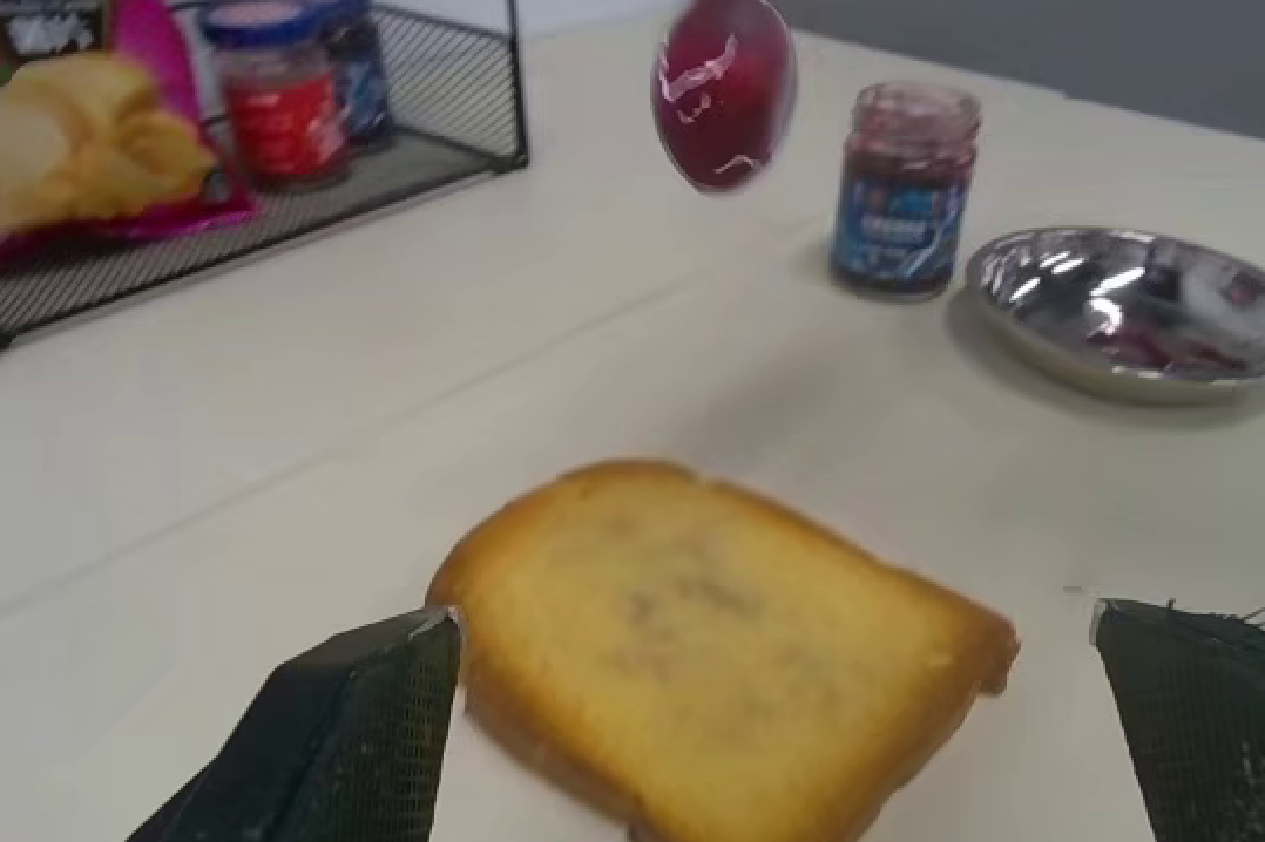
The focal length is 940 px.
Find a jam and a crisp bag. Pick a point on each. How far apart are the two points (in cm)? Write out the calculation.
Jam: pixel (911, 144), depth ≈ 38.4 cm
Crisp bag: pixel (78, 109), depth ≈ 39.7 cm
Gap across the image ≈ 35.3 cm
Depth gap = 39.7 - 38.4 = 1.3 cm
Distance = √(gap across the image² + depth gap²) = √(35.3² + 1.3²) = 35.3 cm
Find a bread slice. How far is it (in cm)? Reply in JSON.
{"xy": [688, 653], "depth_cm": 22.5}
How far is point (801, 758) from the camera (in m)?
0.199
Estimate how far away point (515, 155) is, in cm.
54.6
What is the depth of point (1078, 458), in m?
0.339
